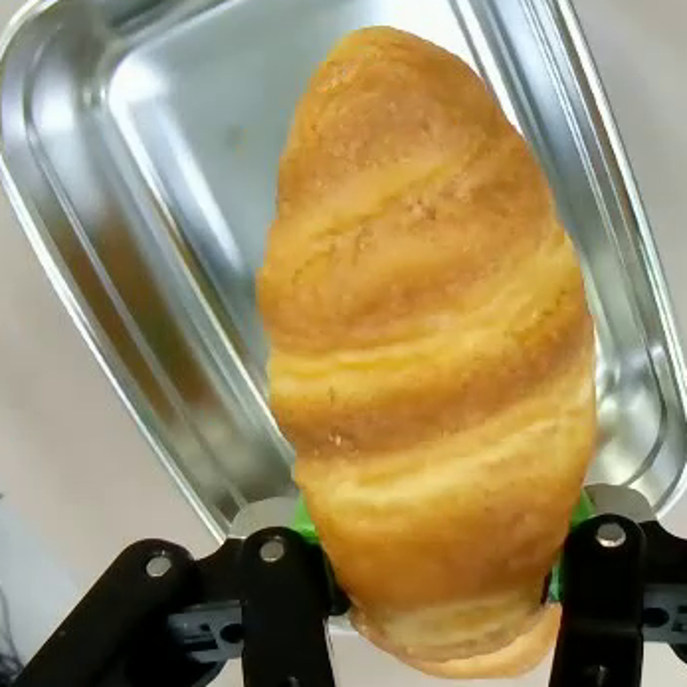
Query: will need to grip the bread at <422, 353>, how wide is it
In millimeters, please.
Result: 51 millimeters.
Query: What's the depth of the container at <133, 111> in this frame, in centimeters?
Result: 19 centimeters.
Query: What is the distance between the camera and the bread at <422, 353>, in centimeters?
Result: 10 centimeters.
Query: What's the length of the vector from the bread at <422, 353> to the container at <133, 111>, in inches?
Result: 5 inches.
